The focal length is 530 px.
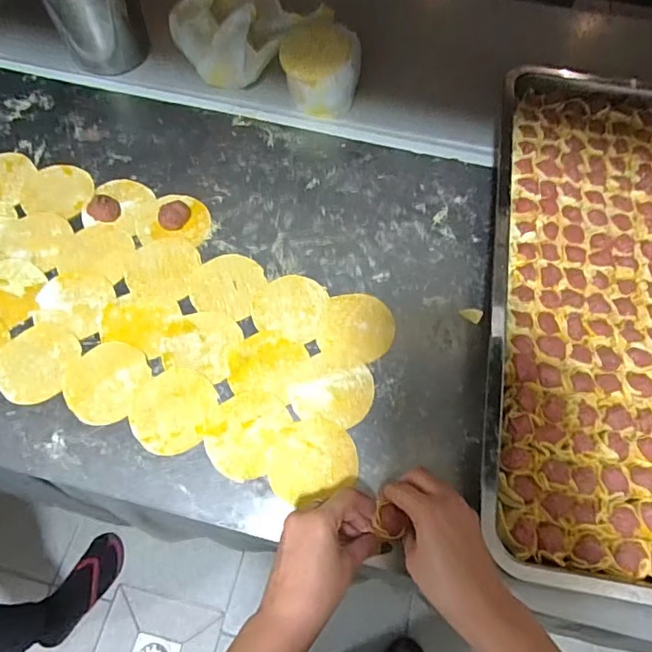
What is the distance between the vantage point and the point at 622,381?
1.666 ft

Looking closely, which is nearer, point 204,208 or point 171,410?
point 171,410

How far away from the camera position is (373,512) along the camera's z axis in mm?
461

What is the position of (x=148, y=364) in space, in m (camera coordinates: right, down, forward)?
(-0.182, 0.039, 0.538)

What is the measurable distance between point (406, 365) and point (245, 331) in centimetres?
17.3

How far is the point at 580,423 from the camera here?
0.488 metres

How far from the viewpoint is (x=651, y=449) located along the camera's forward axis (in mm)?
479

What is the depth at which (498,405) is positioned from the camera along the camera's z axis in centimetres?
47.5

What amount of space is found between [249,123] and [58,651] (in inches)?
44.97

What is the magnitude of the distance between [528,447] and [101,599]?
1.078 meters

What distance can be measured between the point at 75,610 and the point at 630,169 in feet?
4.301

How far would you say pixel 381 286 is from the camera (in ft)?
1.903

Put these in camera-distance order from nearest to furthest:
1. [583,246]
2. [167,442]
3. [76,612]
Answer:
[167,442], [583,246], [76,612]

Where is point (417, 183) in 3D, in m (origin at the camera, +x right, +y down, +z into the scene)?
(0.111, -0.174, 0.640)

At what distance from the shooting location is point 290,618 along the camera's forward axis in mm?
374

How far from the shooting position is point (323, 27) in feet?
2.131

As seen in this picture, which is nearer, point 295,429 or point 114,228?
point 295,429

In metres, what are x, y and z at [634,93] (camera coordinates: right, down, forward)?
(0.384, -0.289, 0.654)

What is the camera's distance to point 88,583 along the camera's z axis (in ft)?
3.810

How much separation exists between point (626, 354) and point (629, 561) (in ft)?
0.630

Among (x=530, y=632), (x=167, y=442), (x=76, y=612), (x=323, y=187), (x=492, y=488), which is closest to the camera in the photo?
(x=530, y=632)

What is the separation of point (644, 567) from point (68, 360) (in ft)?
1.838

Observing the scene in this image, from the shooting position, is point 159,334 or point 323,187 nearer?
point 159,334
